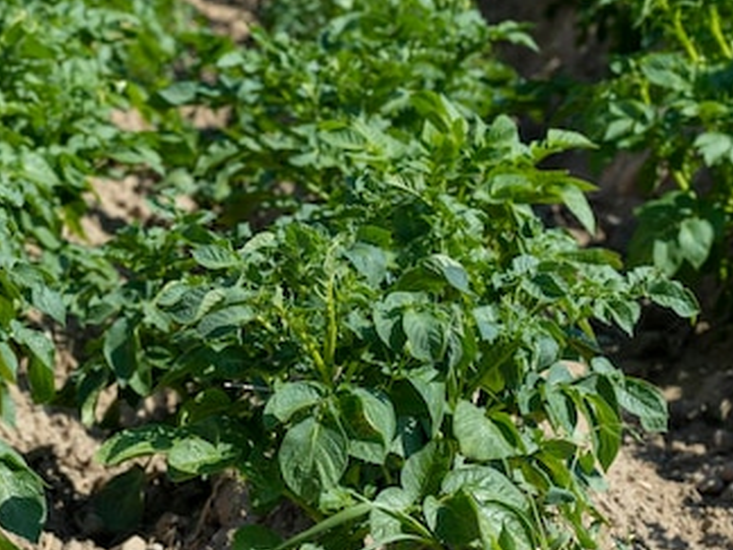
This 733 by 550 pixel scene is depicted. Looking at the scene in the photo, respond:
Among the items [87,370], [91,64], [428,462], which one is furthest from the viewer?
[91,64]

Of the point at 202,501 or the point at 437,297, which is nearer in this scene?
the point at 437,297

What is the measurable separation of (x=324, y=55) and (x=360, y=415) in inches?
77.1

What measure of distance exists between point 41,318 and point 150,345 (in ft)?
3.15

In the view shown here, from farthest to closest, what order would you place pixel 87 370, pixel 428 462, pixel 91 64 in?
pixel 91 64
pixel 87 370
pixel 428 462

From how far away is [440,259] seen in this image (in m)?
3.71

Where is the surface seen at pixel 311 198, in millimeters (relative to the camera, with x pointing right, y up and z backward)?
(-149, 206, -5455)

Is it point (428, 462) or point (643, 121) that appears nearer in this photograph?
point (428, 462)

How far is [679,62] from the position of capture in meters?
5.38

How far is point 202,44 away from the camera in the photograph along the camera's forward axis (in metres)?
5.90

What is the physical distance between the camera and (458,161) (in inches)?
171

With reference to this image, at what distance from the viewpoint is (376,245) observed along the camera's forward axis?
3.89 meters

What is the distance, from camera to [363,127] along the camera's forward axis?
4468mm

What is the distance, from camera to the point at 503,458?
11.9 feet

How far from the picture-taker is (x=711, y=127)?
5.32 meters

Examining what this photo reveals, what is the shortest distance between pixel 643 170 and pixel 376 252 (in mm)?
1936

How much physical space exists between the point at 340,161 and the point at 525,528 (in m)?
1.57

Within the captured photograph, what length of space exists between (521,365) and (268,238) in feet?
1.77

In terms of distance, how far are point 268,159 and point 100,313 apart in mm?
1057

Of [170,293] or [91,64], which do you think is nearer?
[170,293]

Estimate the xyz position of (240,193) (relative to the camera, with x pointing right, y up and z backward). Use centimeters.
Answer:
(-35, 23, -574)

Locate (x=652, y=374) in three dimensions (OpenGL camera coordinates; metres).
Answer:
(0.79, -0.27, -5.57)

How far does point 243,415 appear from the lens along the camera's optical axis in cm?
385
